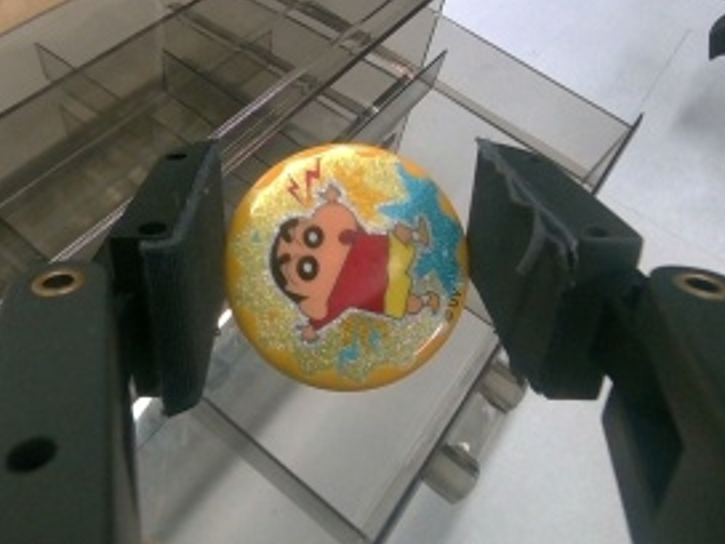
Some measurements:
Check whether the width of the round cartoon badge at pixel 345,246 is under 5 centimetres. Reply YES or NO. YES
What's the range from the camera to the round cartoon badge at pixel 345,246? Estimated at 94 millimetres.
